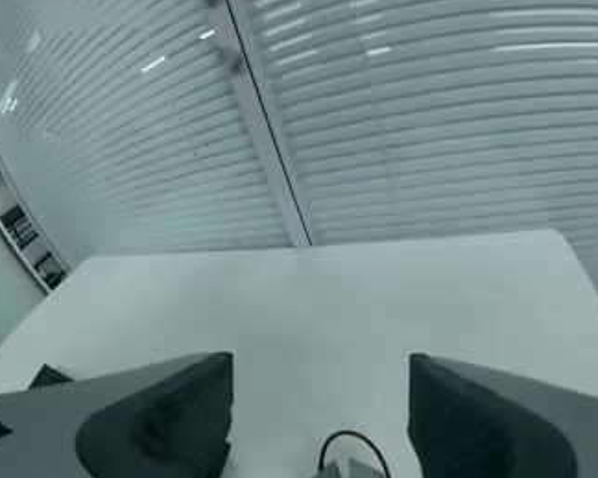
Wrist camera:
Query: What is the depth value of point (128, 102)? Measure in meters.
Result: Approx. 0.466 m
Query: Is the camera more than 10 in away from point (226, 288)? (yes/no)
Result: Yes
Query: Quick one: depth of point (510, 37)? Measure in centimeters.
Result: Approx. 24.7 cm
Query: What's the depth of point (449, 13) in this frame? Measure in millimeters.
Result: Approx. 257 mm
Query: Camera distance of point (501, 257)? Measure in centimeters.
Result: Approx. 31.6 cm
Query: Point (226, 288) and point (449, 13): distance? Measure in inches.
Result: Approx. 20.4 in
